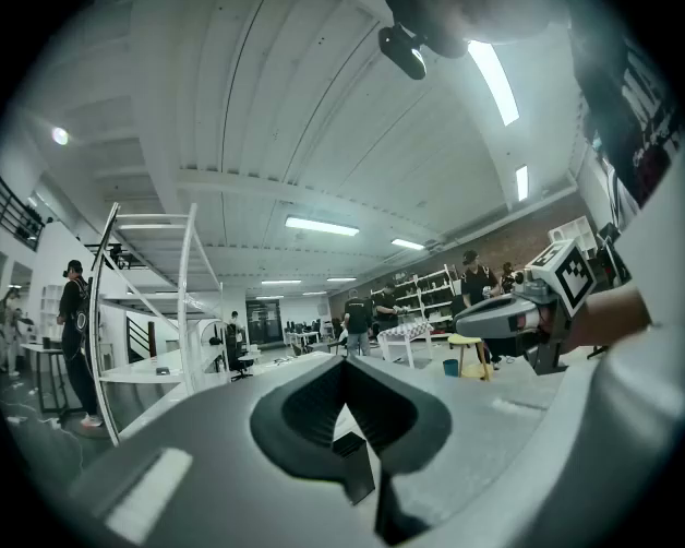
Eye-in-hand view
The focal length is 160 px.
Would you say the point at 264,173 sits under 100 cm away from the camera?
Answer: No.
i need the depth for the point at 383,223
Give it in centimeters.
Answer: Approx. 292 cm.
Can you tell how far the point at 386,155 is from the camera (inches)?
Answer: Approx. 66 in.
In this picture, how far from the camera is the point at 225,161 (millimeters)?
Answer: Approx. 1327 mm.
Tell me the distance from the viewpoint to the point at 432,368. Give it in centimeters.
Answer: Approx. 244 cm.
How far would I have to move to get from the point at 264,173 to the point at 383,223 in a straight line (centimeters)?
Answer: Approx. 212 cm.
